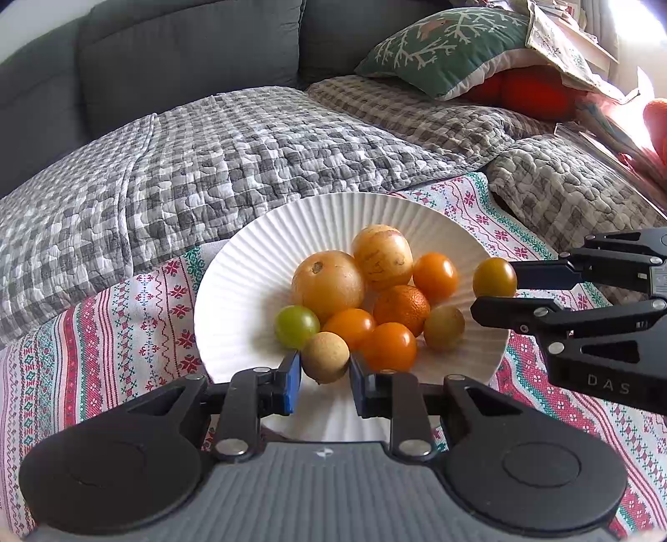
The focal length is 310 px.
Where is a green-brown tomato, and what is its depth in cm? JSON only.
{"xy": [495, 277], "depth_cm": 15.9}
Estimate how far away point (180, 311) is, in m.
0.23
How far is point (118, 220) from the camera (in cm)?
25.4
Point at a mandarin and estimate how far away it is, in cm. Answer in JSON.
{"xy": [401, 309], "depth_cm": 18.4}
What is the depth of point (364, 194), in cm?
26.9
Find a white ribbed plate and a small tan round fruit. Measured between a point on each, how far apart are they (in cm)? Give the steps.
White ribbed plate: at (234, 292), depth ≈ 21.6 cm
Small tan round fruit: at (325, 357), depth ≈ 14.3 cm
Difference in the image plane ≈ 7.1 cm
Depth difference = 21.6 − 14.3 = 7.3 cm
Distance = √(difference in the image plane² + depth difference²) = √(7.1² + 7.3²) = 10.2 cm
